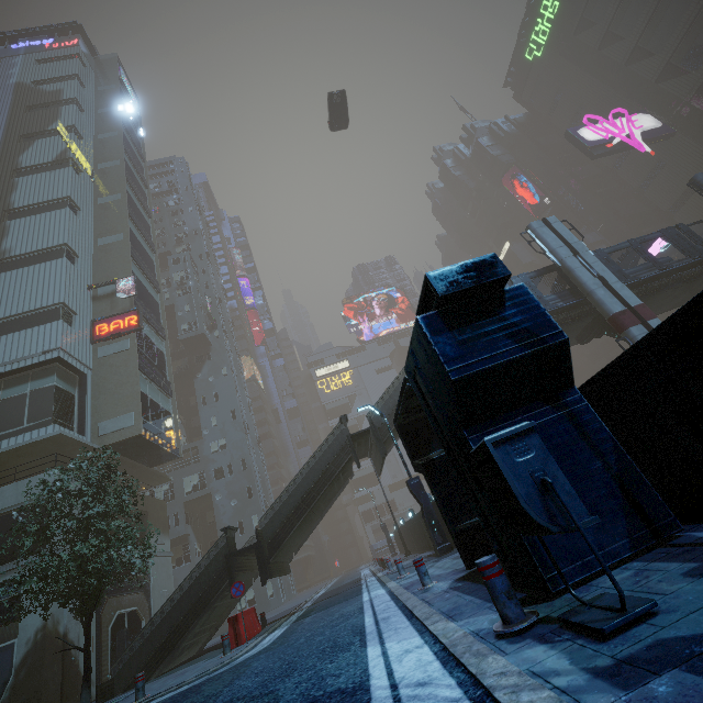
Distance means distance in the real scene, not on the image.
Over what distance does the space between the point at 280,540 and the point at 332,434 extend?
209 inches

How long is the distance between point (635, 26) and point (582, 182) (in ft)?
75.4

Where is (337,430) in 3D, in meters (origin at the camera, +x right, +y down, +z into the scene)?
(-0.71, 4.08, 18.25)

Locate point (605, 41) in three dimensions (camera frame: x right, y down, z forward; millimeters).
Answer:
(39879, -48665, 55125)

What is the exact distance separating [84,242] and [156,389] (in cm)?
1409

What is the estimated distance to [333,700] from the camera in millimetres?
3504

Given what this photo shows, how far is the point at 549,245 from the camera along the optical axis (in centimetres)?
2241

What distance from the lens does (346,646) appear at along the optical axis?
5.54 metres

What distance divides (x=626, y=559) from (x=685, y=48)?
72861mm

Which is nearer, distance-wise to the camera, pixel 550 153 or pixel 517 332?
pixel 517 332

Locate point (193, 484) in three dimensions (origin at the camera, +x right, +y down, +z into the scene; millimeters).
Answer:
(-16648, 14096, 37125)

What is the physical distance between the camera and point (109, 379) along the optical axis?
24.0 meters

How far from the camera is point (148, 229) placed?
39406 mm

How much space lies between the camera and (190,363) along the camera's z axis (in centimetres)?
4447

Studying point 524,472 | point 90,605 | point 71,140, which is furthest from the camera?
point 71,140

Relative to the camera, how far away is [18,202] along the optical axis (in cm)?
2906

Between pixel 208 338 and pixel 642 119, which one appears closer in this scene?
pixel 208 338

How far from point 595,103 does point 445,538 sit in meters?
76.3

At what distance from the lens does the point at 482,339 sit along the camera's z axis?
466 centimetres

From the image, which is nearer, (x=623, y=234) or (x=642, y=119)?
(x=642, y=119)

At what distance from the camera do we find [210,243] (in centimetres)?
6462

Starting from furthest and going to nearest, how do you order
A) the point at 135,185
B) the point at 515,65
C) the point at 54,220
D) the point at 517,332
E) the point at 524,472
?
the point at 515,65 > the point at 135,185 > the point at 54,220 > the point at 517,332 > the point at 524,472

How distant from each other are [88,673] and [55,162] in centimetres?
3934
